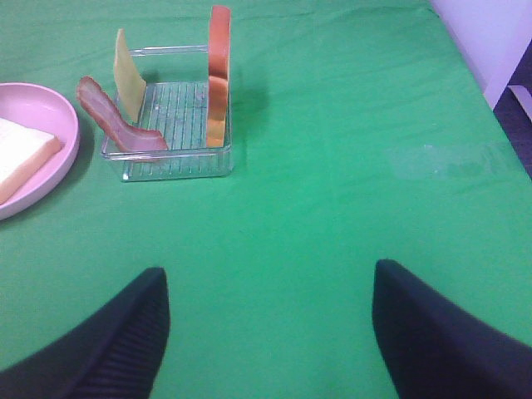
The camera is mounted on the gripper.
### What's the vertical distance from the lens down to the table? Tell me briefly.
It's 0.351m up.

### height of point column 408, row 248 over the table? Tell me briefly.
Its height is 0.000m.

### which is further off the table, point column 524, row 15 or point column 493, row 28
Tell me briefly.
Point column 524, row 15 is higher.

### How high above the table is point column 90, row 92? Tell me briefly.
Its height is 0.085m.

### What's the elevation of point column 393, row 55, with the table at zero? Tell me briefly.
It's 0.000m up.

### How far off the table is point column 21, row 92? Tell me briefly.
It's 0.021m up.

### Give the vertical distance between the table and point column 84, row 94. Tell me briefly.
It's 0.089m up.

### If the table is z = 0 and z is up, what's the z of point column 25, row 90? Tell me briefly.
It's 0.024m up.

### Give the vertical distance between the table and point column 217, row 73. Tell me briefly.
Its height is 0.101m.

